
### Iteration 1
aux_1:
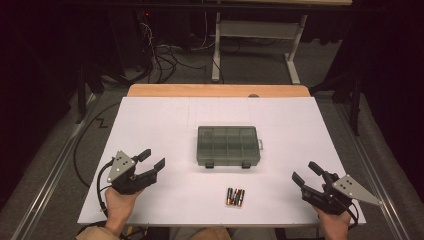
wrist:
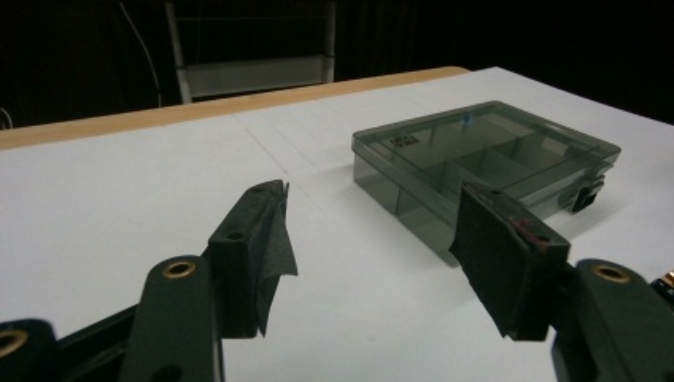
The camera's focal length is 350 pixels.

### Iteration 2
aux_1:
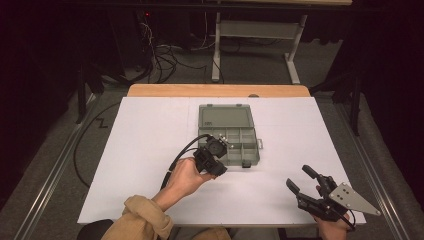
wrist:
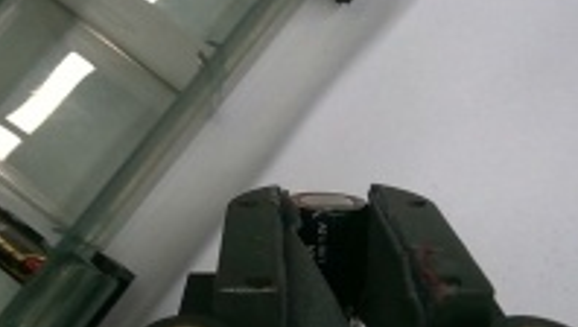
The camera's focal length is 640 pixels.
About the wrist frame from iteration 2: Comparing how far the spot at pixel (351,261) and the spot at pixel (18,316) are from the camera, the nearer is the spot at pixel (351,261).
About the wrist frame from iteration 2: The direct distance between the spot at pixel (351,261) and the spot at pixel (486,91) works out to 105 millimeters.
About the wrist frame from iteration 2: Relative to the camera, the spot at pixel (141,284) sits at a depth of 159 millimeters.
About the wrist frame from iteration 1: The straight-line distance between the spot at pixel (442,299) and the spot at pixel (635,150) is 495 millimeters.
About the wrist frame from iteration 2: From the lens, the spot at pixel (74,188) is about 161 millimeters away.
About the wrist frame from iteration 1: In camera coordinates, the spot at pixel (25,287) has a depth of 209 millimeters.
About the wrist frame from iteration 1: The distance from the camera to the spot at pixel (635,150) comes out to 558 millimeters.
